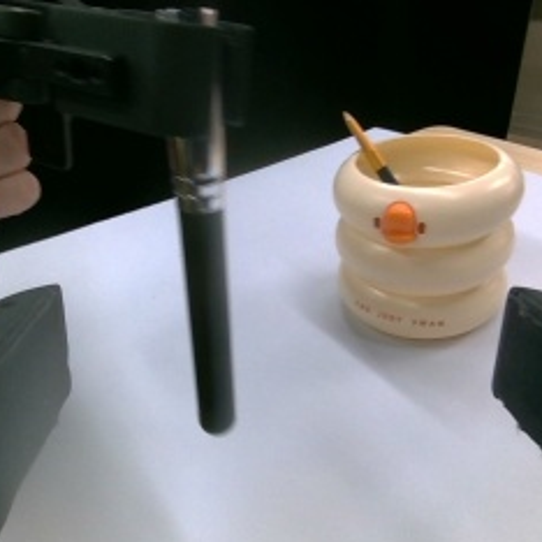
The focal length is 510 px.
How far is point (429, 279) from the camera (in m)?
0.27
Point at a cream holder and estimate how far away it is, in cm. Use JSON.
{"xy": [425, 228], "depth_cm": 25.5}
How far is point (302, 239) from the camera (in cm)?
43.2
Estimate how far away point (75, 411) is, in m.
0.30
